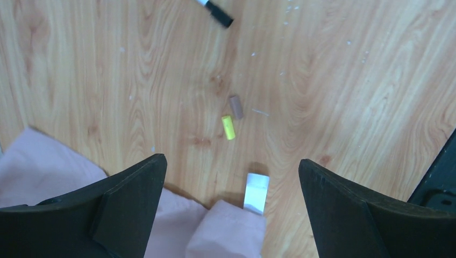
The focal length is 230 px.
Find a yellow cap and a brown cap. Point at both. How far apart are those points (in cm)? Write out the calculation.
Yellow cap: at (228, 127), depth ~ 30.3 cm
Brown cap: at (235, 100), depth ~ 29.1 cm
Offset across the image ~ 3.4 cm
Depth offset = 30.3 - 29.1 = 1.2 cm
Straight-line distance = sqrt(offset across the image**2 + depth offset**2) = sqrt(3.4**2 + 1.2**2) = 3.6 cm
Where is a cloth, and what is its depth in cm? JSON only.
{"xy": [44, 171], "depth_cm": 41.1}
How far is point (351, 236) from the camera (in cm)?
8.2
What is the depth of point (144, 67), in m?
0.31
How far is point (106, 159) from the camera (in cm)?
38.2
